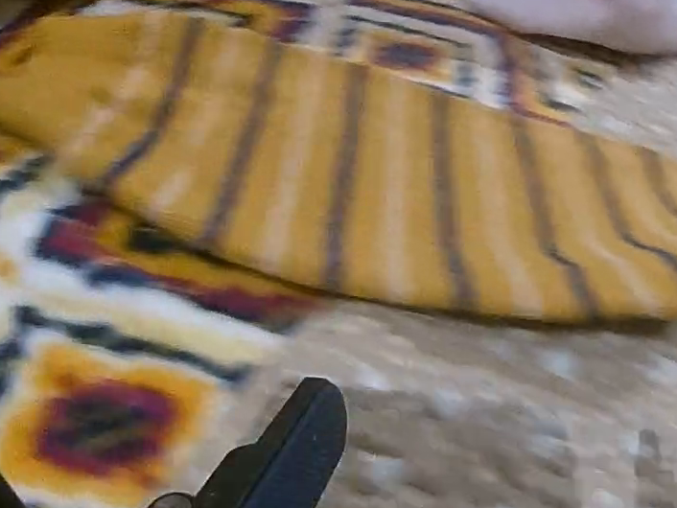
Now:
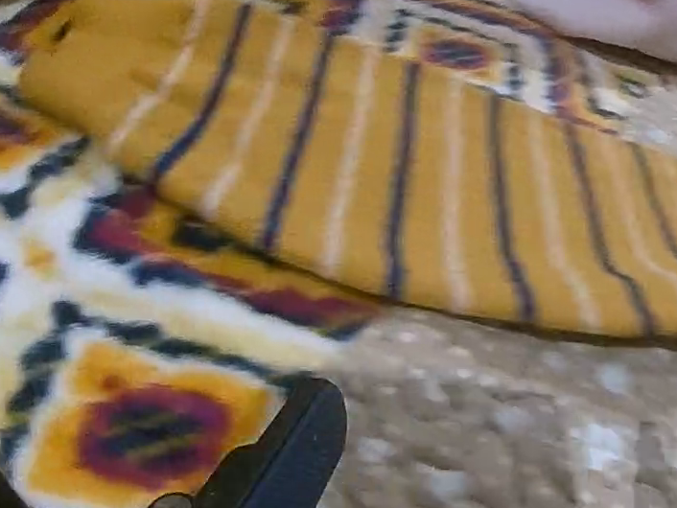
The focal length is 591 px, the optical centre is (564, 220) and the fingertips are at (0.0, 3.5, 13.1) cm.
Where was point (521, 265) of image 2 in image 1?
[463, 255]
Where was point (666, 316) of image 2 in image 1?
[610, 299]
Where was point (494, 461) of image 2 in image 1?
[433, 448]
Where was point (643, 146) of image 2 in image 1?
[598, 136]
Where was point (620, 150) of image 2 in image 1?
[573, 140]
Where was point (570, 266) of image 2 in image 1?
[513, 255]
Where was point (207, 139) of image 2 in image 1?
[159, 150]
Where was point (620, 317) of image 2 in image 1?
[563, 301]
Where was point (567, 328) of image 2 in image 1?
[507, 313]
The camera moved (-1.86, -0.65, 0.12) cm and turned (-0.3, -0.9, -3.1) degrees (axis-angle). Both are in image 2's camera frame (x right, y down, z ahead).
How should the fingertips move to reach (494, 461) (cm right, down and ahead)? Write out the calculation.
Same point in image 1: (433, 448)
Lens distortion: too large to triangulate
Depth by eye ≈ 15.8 cm
Right of the camera ≈ -2.0 cm
Down from the camera ≈ 6.9 cm
Offset = (right, down, depth) − fingertips = (-2.0, 6.9, 15.8) − (0.0, 3.5, 13.1) = (-2.0, 3.4, 2.7) cm
Would closing now pinch that exact spot? no
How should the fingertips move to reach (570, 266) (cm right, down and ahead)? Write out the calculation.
Same point in image 1: (513, 255)
Lens distortion: small
Corrected for the turn = (513, 255) rotated by (0.3, 0.9, 3.1) degrees = (521, 249)
Shift in x = 521 − 570 = -49 px
Pixels from centre = 521 − 564 = -43 px
Depth = (focal length × move right − pixels from centre × move ahead) ÷ shift = (591 × (-1.86) − (-43) × 0.12) ÷ (-49) = (-1099.26 − (-5.16)) ÷ (-49) = -1094.1 ÷ (-49) = 22.3 cm
Right of the camera = (x − centre x) × depth ÷ focal length = (570 − 564) × 22.3 ÷ 591 = 0.2 cm
Down from the camera = (y − centre y) × depth ÷ focal length = (266 − 220) × 22.3 ÷ 591 = 1.7 cm
Offset = (right, down, depth) − fingertips = (0.2, 1.7, 22.3) − (0.0, 3.5, 13.1) = (0.2, -1.8, 9.2) cm
Would closing now pinch that exact spot? no
